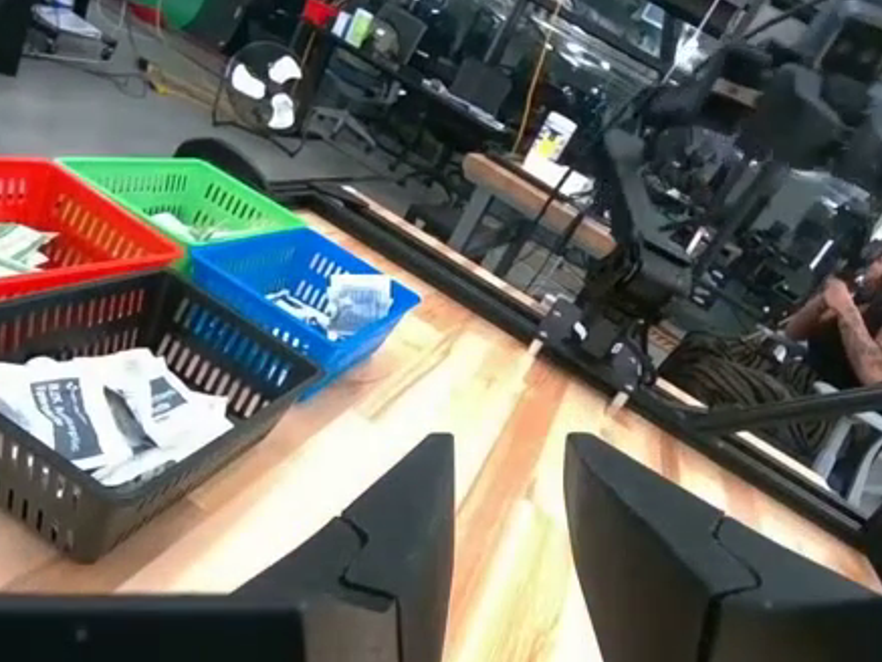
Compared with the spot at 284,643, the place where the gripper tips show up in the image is higher.
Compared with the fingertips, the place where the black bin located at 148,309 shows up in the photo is higher.
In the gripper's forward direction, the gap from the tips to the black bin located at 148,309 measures 25 centimetres.
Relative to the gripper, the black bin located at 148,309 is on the left.
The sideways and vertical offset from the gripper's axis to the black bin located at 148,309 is 18 centimetres to the left and 4 centimetres down.
